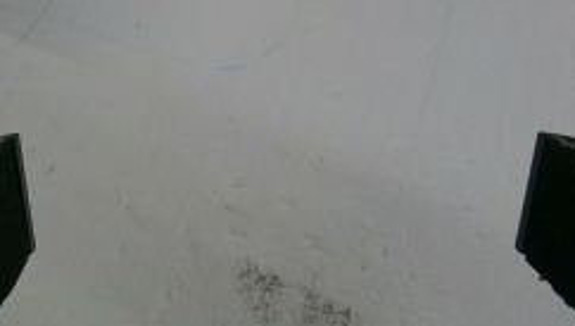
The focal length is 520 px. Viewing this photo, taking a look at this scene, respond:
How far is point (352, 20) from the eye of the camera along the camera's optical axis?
10.35 inches

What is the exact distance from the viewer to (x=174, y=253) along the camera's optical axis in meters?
0.21

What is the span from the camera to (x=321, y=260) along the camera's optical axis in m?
0.21

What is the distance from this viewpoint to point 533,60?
0.832 feet

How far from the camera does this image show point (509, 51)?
25.6cm

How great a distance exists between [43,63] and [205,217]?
12.0cm

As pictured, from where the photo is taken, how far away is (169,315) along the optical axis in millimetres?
202

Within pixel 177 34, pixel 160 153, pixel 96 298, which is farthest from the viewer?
pixel 177 34

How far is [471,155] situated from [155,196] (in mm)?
137

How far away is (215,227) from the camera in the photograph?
8.54 inches

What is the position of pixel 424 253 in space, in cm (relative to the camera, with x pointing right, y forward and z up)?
(5.3, 21.6, -3.5)

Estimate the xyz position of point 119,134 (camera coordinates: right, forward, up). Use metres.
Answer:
(-0.078, 0.233, 0.013)

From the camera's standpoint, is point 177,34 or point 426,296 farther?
point 177,34

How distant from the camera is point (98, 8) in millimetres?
264

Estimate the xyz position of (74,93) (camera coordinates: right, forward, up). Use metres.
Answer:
(-0.105, 0.242, 0.034)

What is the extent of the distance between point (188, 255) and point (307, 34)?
0.405 ft

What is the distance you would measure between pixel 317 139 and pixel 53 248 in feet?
0.41

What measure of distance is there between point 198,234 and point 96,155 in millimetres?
62

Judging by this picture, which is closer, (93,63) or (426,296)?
(426,296)

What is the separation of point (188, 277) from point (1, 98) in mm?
132

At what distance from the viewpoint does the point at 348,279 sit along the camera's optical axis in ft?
0.69

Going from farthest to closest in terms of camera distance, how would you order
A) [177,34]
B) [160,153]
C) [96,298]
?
[177,34]
[160,153]
[96,298]
